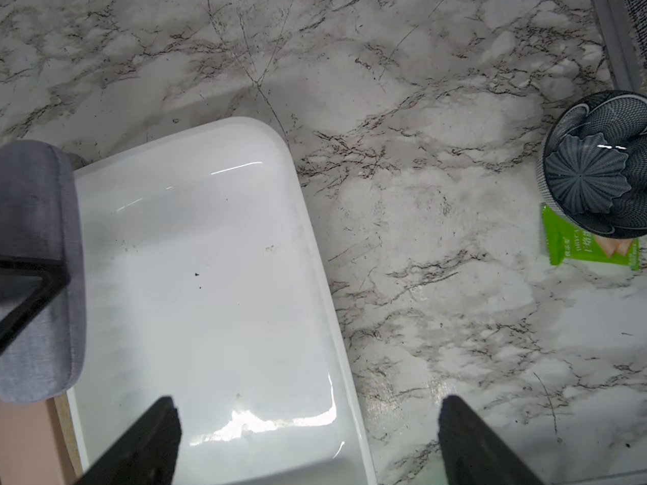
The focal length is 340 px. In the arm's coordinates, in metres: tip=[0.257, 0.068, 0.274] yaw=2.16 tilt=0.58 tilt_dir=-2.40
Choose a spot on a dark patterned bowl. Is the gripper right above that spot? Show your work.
Dark patterned bowl: at (614, 171)
Spot straight below the gripper: (335, 321)
Gap right in the image ≈ 0.261 m
Gap up in the image ≈ 0.130 m
Image right, in the arm's axes = (cos(yaw), sin(yaw)) = (cos(2.16), sin(2.16)) = (-0.556, 0.831)
Image up, in the arm's axes = (-sin(yaw), cos(yaw)) = (-0.831, -0.556)
Move = gap right × image right + gap up × image up = 0.261 × (-0.556, 0.831) + 0.130 × (-0.831, -0.556) = (-0.253, 0.145) m
Goal = tip + move = (0.257, 0.068) + (-0.253, 0.145) = (0.004, 0.213) m
Length of the move = √((-0.253)² + 0.145²) = 0.292 m
Lined up (within 0.02 m)? 0.292 ≥ 0.02, so no
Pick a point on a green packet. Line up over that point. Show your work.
Green packet: at (571, 241)
Spot straight below the gripper: (335, 321)
Gap right in the image ≈ 0.221 m
Gap up in the image ≈ 0.068 m
Image right, in the arm's axes = (cos(yaw), sin(yaw)) = (cos(2.16), sin(2.16)) = (-0.556, 0.831)
Image up, in the arm's axes = (-sin(yaw), cos(yaw)) = (-0.831, -0.556)
Move = gap right × image right + gap up × image up = 0.221 × (-0.556, 0.831) + 0.068 × (-0.831, -0.556) = (-0.179, 0.146) m
Goal = tip + move = (0.257, 0.068) + (-0.179, 0.146) = (0.078, 0.214) m
Length of the move = √((-0.179)² + 0.146²) = 0.231 m
Already lined up (within 0.02 m)? 0.231 ≥ 0.02, so no
